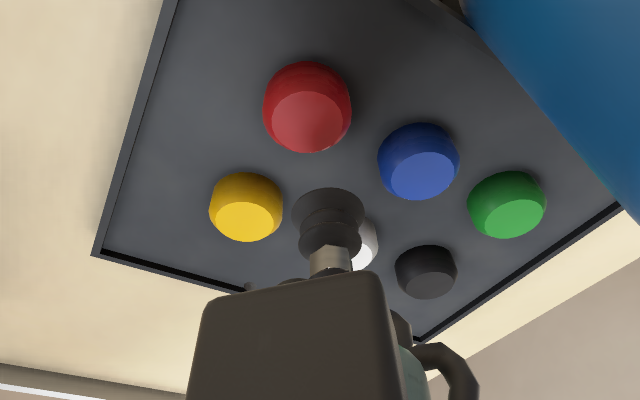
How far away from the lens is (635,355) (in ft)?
2.636

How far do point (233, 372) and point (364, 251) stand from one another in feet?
0.479

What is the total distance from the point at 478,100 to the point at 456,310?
0.161 m

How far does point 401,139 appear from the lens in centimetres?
16.4

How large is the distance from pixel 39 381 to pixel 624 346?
3.288 ft

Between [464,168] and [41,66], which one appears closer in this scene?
[41,66]

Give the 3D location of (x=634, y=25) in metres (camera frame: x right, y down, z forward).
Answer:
(0.051, -0.028, 0.065)

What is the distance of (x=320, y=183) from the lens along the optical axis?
19.0 cm

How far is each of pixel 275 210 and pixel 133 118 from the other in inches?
2.73

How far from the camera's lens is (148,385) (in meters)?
0.360

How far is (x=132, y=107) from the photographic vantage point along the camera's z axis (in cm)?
17.0

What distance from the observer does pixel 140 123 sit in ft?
0.532

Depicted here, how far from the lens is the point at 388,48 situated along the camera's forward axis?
0.480 ft

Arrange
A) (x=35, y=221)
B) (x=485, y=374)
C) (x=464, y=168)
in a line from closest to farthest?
(x=464, y=168)
(x=35, y=221)
(x=485, y=374)

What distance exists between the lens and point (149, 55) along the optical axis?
14.1cm

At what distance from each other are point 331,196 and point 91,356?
296 mm

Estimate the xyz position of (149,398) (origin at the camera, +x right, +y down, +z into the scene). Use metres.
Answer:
(-0.152, 0.177, 0.358)

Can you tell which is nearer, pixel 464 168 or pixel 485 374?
pixel 464 168

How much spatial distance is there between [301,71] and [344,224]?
59mm

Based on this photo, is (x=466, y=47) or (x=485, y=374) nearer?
(x=466, y=47)

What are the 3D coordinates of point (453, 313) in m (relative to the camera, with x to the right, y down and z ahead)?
(0.091, 0.078, 0.274)

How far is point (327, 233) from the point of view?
0.120 metres

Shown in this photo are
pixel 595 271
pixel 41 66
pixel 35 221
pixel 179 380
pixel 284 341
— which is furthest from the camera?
pixel 179 380
